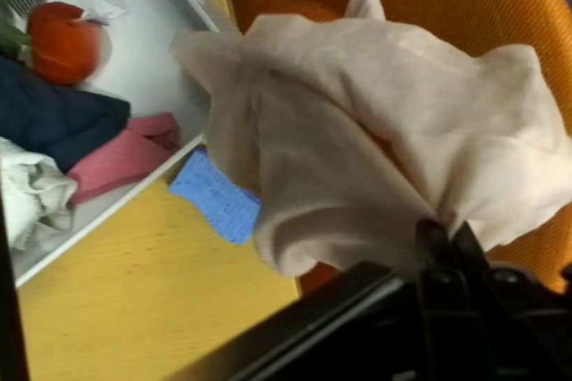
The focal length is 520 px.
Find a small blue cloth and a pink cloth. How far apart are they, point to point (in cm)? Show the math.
Small blue cloth: pixel (217, 195), depth ≈ 58.5 cm
Pink cloth: pixel (125, 157), depth ≈ 54.6 cm
Difference across the image ≈ 9.5 cm
Depth difference = 58.5 − 54.6 = 3.9 cm
Distance = √(difference across the image² + depth difference²) = √(9.5² + 3.9²) = 10.3 cm
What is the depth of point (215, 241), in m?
0.63
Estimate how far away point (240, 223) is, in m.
0.59
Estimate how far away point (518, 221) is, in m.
0.17
